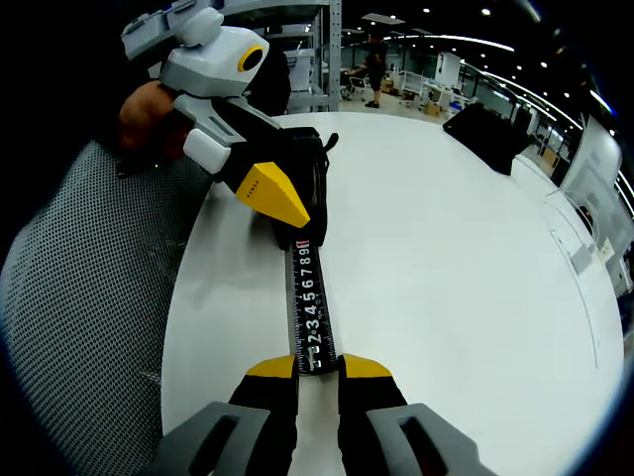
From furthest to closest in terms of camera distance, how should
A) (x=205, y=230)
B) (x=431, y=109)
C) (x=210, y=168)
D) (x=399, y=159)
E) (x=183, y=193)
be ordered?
(x=431, y=109) → (x=399, y=159) → (x=183, y=193) → (x=205, y=230) → (x=210, y=168)

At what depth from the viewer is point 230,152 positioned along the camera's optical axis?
0.364 feet

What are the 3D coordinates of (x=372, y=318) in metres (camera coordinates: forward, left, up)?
(0.143, -0.039, -0.049)

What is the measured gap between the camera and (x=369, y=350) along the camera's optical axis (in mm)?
129

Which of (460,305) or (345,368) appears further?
(460,305)

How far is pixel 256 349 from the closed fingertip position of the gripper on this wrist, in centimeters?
4.8

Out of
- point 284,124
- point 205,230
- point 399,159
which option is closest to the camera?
point 205,230

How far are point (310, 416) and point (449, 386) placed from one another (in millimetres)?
100

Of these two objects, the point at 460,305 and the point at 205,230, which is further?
the point at 205,230

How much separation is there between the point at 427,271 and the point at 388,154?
21.6 centimetres

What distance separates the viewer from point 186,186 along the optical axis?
0.748 ft

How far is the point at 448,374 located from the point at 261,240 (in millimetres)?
193

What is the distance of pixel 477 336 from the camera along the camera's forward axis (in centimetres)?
12.7

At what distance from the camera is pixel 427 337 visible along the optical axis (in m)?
0.131

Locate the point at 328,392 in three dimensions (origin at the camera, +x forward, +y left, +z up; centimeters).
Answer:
(11.2, -0.6, -9.0)

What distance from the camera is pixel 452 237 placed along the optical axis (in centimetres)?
19.2

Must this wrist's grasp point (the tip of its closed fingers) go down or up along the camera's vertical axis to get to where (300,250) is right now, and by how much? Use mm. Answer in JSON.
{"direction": "up", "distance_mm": 62}

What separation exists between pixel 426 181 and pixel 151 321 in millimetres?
361

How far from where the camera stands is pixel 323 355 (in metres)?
0.106

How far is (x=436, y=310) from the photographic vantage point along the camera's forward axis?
14.4 centimetres

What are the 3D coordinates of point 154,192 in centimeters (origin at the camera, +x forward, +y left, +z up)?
(17.6, 18.6, 6.6)

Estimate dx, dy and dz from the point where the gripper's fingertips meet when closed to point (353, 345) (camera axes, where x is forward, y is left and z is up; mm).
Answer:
(5, -19, -2)

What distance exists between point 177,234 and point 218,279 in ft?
0.311

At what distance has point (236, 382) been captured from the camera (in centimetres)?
11.3

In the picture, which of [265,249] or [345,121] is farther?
[345,121]

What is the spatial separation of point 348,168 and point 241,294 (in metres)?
0.204

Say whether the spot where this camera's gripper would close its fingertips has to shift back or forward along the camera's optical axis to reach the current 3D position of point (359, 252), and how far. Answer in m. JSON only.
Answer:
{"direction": "forward", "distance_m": 0.054}
